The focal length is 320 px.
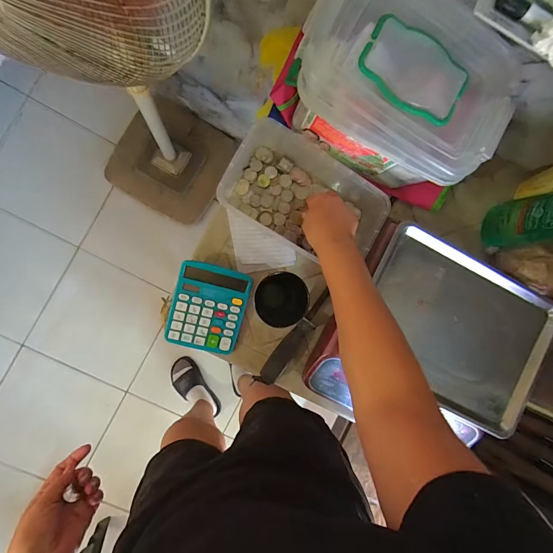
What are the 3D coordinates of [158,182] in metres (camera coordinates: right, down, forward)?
(-0.414, -0.329, 1.132)

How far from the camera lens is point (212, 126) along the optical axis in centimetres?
116.7

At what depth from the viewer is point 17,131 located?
3.771 feet

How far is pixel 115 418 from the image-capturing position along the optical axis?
3.832ft

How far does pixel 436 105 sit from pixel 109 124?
1.313m

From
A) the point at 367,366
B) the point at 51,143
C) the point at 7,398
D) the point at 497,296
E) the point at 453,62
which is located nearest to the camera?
the point at 367,366

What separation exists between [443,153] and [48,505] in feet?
2.164

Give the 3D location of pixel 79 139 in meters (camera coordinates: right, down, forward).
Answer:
(-0.792, -0.552, 1.301)

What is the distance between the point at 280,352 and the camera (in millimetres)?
564

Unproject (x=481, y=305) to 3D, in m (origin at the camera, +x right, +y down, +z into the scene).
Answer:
(0.326, 0.046, 0.514)

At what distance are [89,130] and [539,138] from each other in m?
1.461

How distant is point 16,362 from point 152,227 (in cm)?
66.0

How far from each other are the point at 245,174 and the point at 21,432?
126.8cm

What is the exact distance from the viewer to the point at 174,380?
1.190m

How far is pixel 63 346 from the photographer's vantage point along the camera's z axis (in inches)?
46.08

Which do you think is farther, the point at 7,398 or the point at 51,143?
the point at 51,143

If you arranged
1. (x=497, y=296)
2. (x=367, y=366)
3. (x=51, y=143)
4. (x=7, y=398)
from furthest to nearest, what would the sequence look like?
(x=51, y=143) > (x=7, y=398) > (x=497, y=296) > (x=367, y=366)

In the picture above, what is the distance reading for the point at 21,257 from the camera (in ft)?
4.354

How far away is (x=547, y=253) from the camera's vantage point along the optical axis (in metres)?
0.542

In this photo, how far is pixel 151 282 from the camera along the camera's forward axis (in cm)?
118.3

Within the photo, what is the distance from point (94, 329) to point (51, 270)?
0.454m

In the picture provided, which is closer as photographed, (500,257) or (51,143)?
(500,257)

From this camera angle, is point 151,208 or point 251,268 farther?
point 151,208
